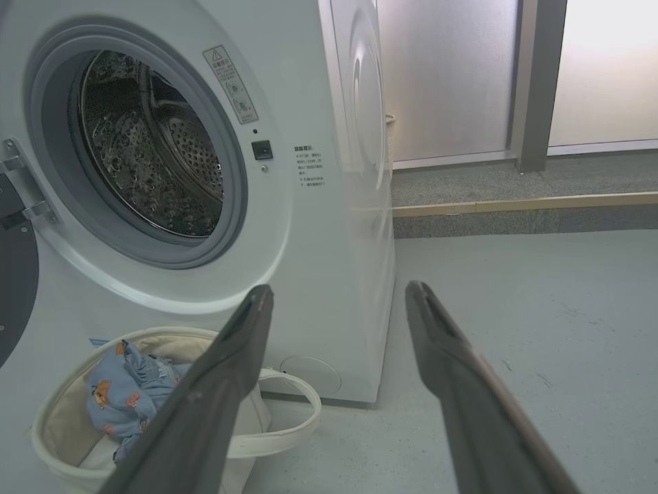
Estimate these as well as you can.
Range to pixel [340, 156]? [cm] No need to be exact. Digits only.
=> 38
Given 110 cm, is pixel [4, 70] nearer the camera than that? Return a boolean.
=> True
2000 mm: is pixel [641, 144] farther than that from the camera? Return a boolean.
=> False
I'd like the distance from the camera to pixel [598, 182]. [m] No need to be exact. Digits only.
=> 1.03
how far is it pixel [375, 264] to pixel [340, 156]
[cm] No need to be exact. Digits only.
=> 27
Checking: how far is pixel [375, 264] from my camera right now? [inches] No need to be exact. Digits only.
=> 24
